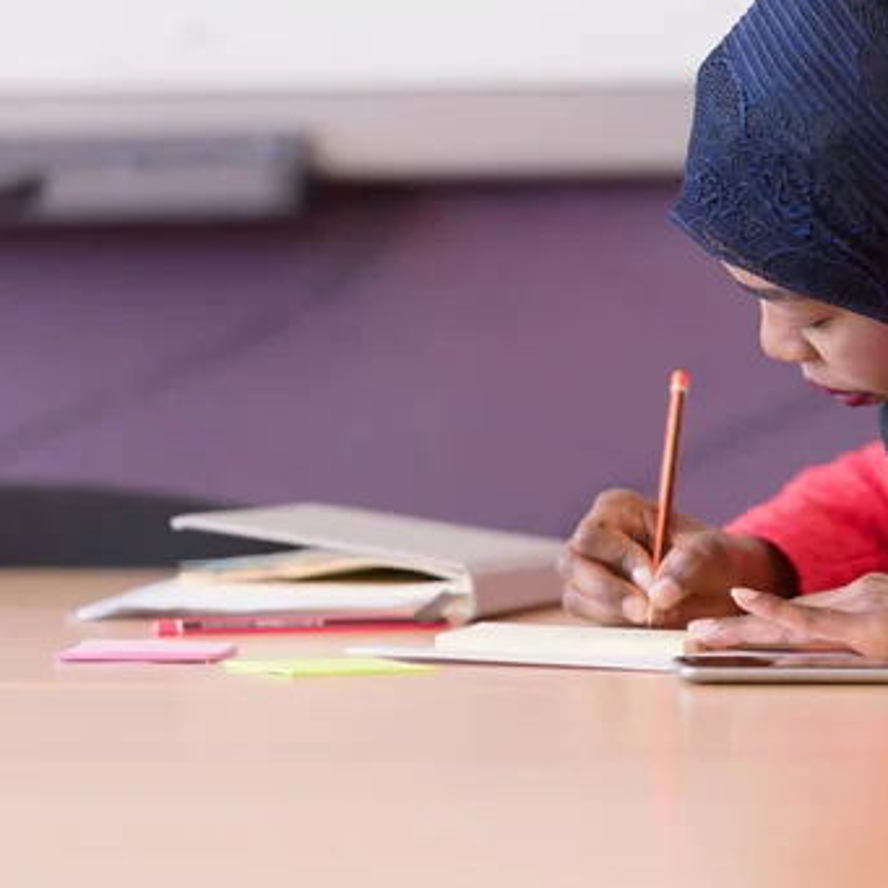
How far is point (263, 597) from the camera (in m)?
2.509
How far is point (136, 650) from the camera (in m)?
2.282
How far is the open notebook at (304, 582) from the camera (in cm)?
258.8
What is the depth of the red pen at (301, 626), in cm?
245.8
